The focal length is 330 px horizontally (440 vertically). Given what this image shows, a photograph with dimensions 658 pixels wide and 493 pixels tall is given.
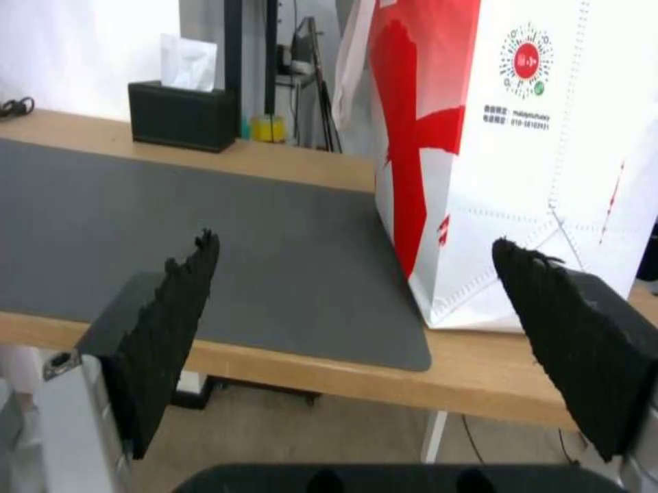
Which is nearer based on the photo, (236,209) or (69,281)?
(69,281)

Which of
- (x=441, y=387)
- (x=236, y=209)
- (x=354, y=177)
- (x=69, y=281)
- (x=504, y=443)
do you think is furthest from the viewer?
(x=504, y=443)

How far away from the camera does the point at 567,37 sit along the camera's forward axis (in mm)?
276

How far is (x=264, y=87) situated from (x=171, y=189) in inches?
39.97

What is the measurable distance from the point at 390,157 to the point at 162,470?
42.72 inches

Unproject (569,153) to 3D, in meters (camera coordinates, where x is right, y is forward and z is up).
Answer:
(0.215, 0.295, 0.065)

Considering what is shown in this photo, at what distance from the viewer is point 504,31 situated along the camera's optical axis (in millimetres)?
275

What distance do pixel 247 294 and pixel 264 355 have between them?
0.250 ft

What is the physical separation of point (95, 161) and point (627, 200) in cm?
78.0

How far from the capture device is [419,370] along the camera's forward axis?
305mm

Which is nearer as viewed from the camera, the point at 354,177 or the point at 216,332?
the point at 216,332

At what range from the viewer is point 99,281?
348 mm

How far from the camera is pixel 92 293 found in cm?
33.1

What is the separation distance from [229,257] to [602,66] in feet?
1.31

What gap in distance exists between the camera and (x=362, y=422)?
1.28 metres

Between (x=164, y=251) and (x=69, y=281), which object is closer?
(x=69, y=281)

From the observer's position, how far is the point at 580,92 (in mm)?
284

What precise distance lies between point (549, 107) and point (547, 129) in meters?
0.01

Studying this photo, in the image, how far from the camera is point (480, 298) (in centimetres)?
33.0

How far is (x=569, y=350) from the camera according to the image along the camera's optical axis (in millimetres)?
92

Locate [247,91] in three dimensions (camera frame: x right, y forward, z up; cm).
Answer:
(-29.8, 121.3, 43.5)

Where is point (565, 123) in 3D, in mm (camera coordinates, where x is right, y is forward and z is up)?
(208, 289, 84)

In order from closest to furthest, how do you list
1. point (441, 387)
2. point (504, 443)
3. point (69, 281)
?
point (441, 387)
point (69, 281)
point (504, 443)
